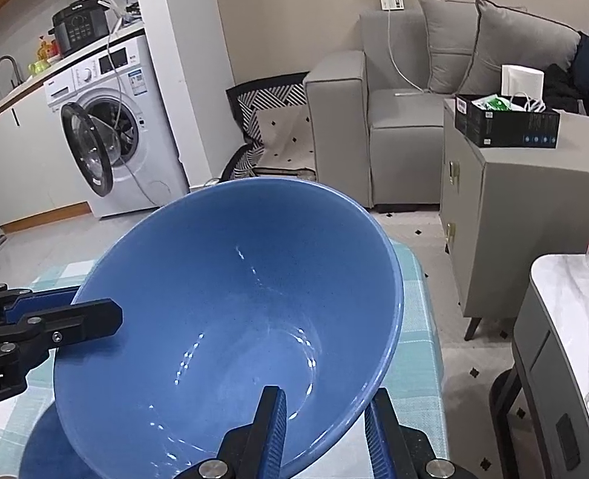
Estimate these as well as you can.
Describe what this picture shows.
A shiny blue bowl is held up by a black gripper over a table, with a sofa, a cabinet and a white front-loading washing machine in the background.
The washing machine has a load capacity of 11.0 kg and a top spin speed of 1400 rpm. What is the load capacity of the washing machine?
The washing machine has a load capacity of 11.0 kg.
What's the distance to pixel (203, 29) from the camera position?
1531 millimeters, roughly.
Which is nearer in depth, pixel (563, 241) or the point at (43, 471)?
Closer: the point at (43, 471)
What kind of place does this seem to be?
Inside a home
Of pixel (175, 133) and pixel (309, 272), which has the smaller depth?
I'd say pixel (309, 272).
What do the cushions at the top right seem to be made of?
Grey fabric
